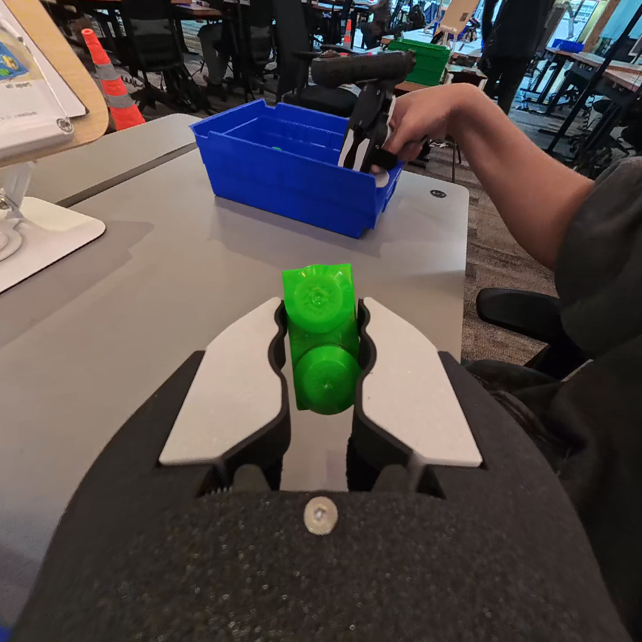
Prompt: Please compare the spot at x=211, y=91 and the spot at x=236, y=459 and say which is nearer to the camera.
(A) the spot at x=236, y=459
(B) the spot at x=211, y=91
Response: A

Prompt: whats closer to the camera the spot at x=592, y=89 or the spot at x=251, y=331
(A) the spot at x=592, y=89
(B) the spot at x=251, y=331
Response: B

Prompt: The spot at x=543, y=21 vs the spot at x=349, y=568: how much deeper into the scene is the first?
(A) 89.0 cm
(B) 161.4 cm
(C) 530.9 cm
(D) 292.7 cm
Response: B

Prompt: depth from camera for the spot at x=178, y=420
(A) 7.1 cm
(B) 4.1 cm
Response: A

